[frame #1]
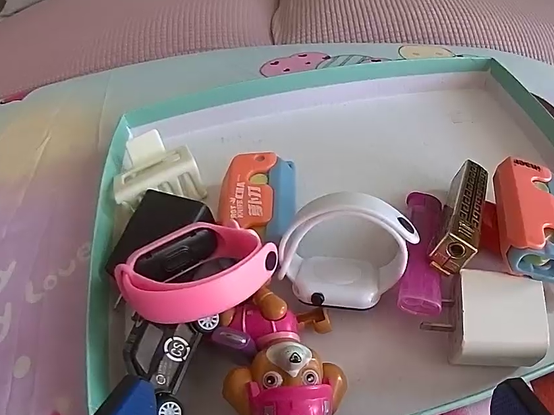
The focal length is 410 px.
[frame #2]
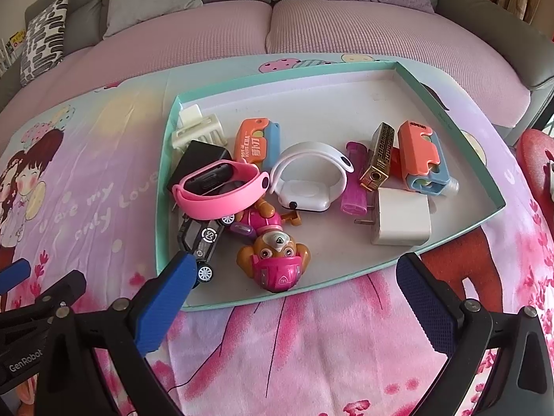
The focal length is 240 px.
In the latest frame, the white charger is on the right.
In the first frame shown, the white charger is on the right.
